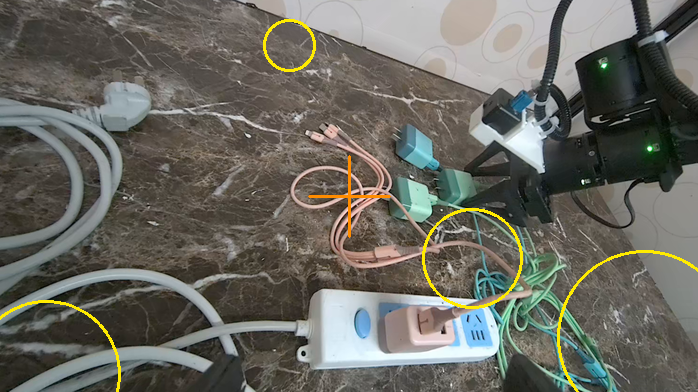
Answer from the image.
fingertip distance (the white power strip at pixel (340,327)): 156 millimeters
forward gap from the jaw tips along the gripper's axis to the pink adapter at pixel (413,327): 95 millimeters
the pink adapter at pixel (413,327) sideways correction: right: 31 millimeters
